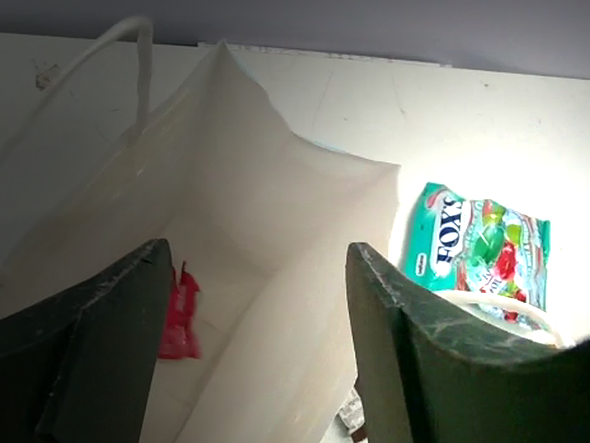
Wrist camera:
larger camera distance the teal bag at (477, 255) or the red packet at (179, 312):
the teal bag
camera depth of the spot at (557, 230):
58.8 cm
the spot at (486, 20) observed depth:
55.4 cm
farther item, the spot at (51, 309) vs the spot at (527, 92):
the spot at (527, 92)
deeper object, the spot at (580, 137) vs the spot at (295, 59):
the spot at (580, 137)
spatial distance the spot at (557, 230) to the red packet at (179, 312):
44.2 cm
